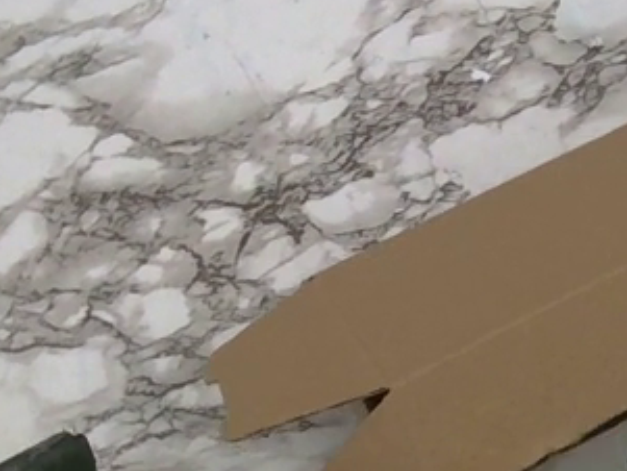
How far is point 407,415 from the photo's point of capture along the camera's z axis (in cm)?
22.5

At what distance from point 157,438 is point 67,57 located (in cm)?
18.1

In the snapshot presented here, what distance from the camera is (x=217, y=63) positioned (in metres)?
0.42

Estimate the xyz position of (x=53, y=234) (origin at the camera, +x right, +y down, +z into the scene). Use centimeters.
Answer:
(-10.9, 0.1, 39.6)

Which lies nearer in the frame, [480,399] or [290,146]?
[480,399]

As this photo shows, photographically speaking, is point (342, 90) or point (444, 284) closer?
point (444, 284)

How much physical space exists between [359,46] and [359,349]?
0.19 metres

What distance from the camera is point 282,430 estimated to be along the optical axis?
0.35 meters

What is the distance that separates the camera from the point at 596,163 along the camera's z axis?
310 millimetres

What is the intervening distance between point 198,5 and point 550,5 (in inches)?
6.31

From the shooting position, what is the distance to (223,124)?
1.338 feet

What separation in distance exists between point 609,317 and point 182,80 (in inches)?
9.80

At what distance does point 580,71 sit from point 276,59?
0.14m

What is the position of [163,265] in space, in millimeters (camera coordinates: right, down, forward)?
(-61, 13, 385)

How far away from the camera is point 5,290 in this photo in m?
0.39

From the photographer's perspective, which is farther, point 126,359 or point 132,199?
point 132,199

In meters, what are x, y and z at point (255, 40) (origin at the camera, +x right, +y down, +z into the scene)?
(-0.025, -0.086, 0.423)

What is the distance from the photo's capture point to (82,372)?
370mm

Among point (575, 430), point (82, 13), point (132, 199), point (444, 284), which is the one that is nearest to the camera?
point (575, 430)

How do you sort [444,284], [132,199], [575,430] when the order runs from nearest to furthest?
1. [575,430]
2. [444,284]
3. [132,199]

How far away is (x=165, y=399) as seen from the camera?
36.2cm

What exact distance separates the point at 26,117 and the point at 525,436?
29.2 centimetres

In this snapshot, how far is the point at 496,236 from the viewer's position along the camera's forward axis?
0.958ft
